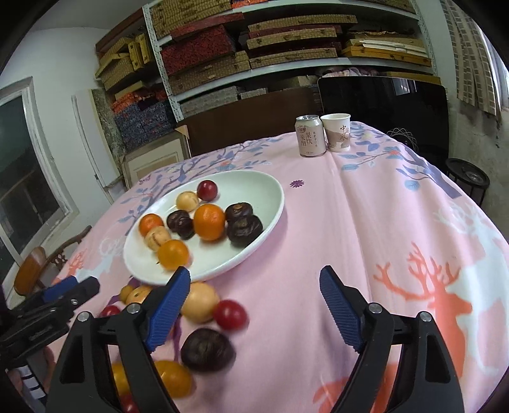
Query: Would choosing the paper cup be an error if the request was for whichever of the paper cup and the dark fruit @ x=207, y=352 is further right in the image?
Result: no
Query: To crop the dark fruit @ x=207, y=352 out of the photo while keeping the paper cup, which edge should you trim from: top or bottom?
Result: bottom
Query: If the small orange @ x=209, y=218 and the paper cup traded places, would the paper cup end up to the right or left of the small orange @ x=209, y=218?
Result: left
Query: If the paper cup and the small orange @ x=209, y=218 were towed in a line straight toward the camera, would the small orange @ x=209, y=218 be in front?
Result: yes
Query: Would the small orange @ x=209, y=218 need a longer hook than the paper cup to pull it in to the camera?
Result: no
